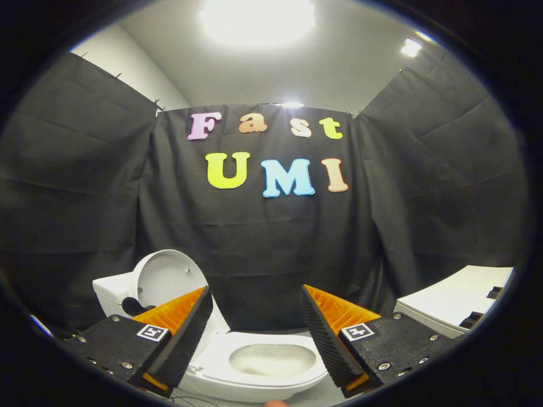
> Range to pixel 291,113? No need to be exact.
About 61 inches
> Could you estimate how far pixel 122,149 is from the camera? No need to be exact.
About 38 inches
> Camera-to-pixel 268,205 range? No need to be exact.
About 49 inches
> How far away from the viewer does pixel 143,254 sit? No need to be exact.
About 38 inches
